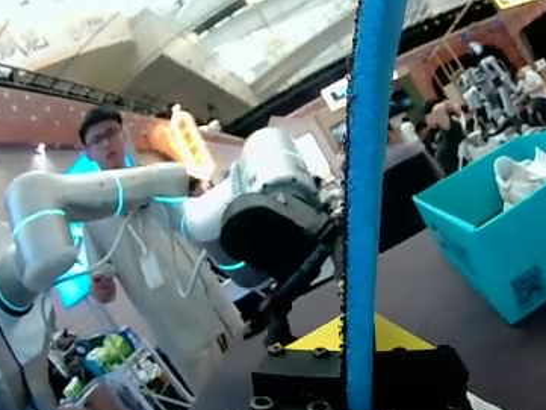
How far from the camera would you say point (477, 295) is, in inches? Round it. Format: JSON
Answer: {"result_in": 15}
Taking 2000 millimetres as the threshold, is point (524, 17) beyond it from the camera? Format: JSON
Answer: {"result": true}
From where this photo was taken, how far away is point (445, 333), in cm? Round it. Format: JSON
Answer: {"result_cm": 37}
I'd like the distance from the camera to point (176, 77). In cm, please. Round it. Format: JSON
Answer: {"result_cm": 602}
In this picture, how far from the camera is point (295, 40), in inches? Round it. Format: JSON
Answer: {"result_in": 259}
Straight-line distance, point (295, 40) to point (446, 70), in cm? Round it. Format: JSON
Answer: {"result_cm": 349}
